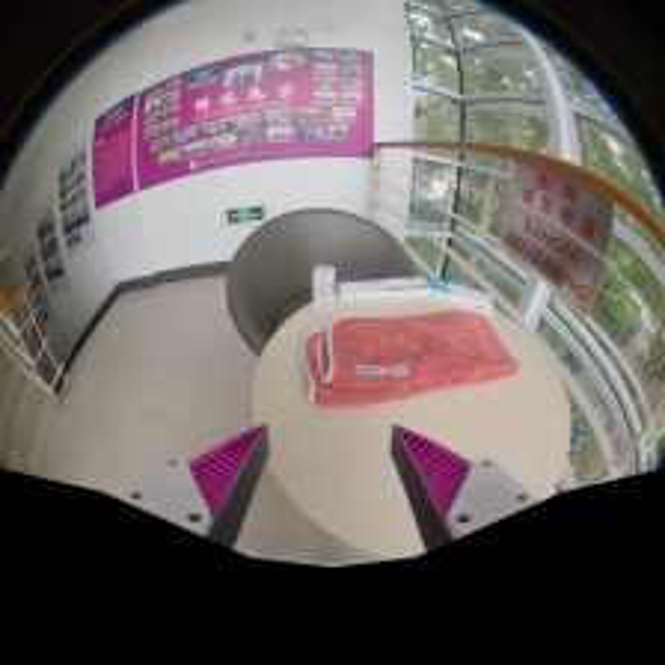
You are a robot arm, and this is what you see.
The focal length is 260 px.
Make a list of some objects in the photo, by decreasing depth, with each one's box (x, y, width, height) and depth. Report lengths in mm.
- green exit sign: [229, 208, 35, 15], 2070 mm
- gray chair: [226, 208, 190, 148], 1055 mm
- small white box: [386, 276, 44, 21], 592 mm
- small white box: [338, 279, 51, 24], 581 mm
- small white box: [430, 285, 63, 30], 560 mm
- small white box: [312, 264, 23, 42], 521 mm
- red towel: [303, 312, 217, 95], 393 mm

